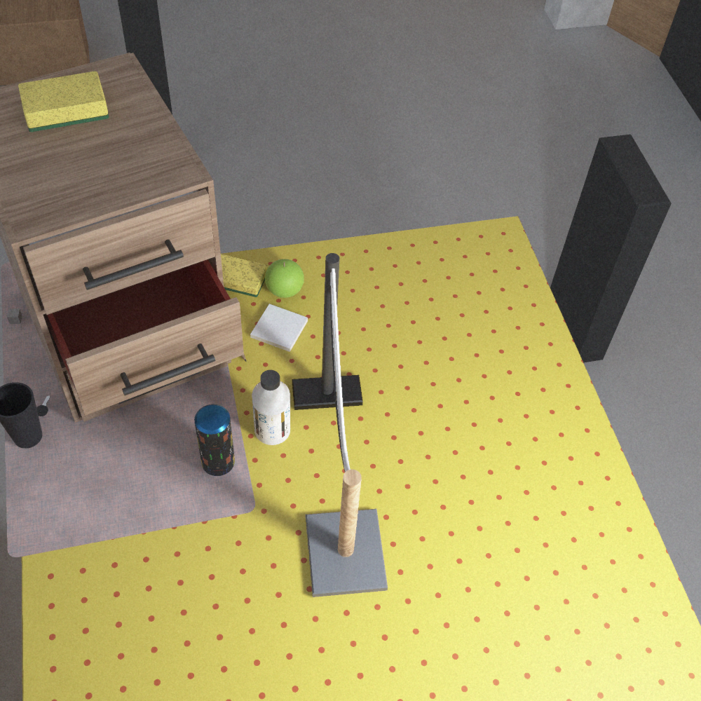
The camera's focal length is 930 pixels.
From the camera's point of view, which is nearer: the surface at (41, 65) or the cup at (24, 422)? cup at (24, 422)
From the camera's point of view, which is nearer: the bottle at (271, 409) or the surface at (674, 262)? bottle at (271, 409)
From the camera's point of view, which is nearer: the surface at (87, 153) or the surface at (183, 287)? surface at (87, 153)
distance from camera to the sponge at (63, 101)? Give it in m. 1.31
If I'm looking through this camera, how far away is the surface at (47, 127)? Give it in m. 1.32
